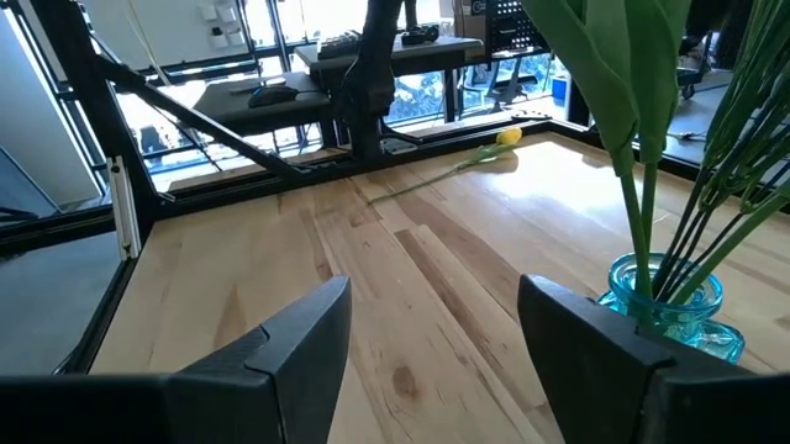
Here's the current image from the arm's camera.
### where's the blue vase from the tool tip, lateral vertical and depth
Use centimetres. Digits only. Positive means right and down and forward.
[+11.5, +4.8, +5.6]

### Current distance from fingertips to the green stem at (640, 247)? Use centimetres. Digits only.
11.2

